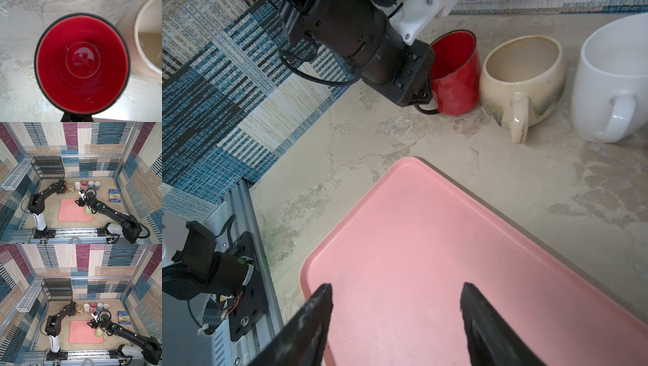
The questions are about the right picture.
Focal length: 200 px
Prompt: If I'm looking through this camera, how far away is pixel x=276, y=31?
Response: approximately 49.2 centimeters

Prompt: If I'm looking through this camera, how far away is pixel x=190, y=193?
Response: approximately 52.9 centimeters

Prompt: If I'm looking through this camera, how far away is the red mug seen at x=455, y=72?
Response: approximately 28.5 centimeters

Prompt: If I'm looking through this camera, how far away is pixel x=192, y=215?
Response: approximately 55.3 centimeters

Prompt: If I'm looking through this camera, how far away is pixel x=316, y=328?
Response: approximately 7.7 centimeters

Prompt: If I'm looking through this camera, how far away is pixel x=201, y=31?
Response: approximately 41.7 centimeters

